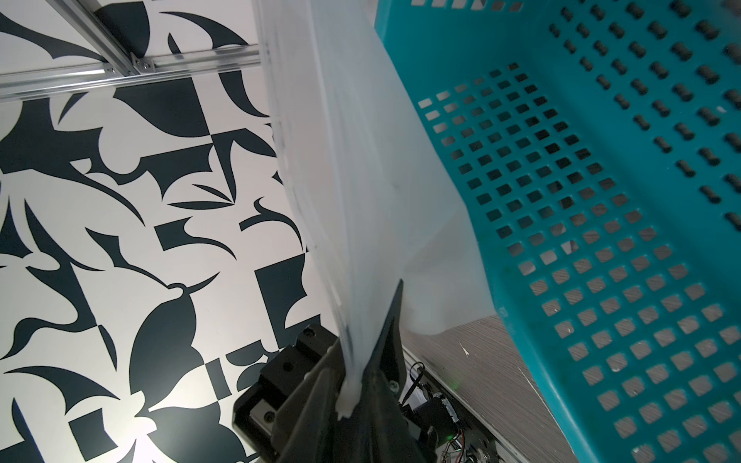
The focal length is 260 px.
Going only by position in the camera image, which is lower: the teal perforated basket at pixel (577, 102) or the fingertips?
the fingertips
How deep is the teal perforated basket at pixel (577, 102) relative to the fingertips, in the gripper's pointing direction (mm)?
123mm
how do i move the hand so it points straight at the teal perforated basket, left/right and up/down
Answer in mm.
141mm right and 84mm up
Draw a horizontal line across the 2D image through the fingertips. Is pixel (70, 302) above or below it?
above
